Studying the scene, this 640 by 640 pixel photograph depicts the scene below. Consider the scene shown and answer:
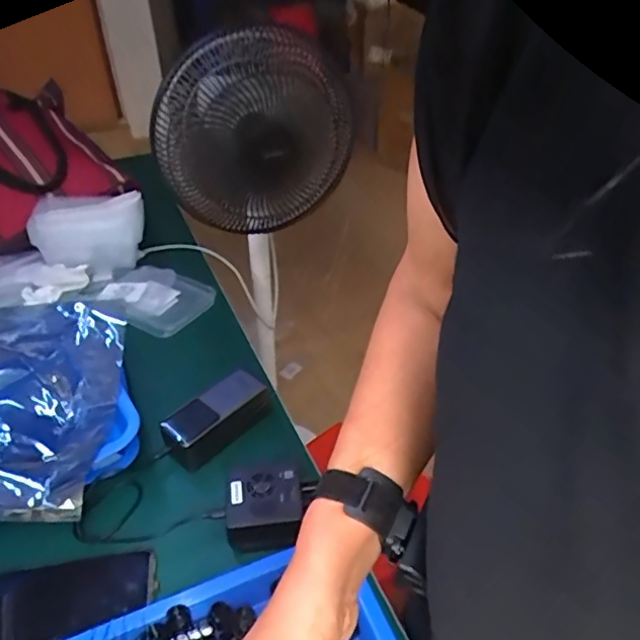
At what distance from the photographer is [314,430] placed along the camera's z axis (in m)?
1.747

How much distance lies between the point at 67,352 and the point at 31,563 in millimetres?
222

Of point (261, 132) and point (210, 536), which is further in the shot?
point (261, 132)

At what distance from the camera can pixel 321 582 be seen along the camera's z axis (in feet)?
1.178

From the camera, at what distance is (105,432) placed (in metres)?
0.613

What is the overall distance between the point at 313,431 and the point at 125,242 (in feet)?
3.283

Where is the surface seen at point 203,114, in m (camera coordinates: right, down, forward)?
(-0.171, -0.300, 0.829)

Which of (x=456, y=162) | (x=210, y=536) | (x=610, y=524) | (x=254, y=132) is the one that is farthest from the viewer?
(x=254, y=132)

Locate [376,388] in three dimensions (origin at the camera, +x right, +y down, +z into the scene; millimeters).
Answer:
(41, 50, 414)

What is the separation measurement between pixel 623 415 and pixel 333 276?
1825mm

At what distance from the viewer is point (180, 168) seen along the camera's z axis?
775 millimetres

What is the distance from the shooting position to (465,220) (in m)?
0.280

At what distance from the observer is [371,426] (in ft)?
1.320

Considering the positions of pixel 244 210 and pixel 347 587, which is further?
pixel 244 210

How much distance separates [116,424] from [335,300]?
54.21 inches

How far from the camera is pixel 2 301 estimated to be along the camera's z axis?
2.717 ft

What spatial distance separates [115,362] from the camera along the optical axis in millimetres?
643

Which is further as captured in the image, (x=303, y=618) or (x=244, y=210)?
(x=244, y=210)

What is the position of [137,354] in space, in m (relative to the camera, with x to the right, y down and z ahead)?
(-0.255, 0.049, 0.790)

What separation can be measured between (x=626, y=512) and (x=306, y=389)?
61.89 inches

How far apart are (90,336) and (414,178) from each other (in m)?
0.453

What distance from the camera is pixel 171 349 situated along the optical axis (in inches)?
32.37

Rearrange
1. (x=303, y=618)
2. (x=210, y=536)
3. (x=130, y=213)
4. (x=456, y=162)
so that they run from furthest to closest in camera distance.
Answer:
(x=130, y=213) → (x=210, y=536) → (x=303, y=618) → (x=456, y=162)
